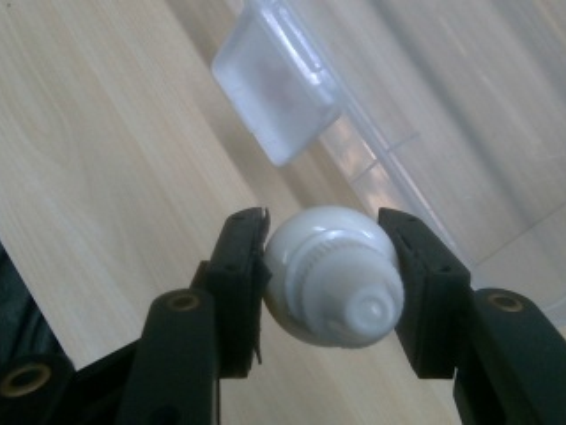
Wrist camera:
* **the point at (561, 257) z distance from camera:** 260 mm
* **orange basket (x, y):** no orange basket in view
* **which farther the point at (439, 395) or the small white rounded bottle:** the point at (439, 395)
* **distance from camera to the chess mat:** not found
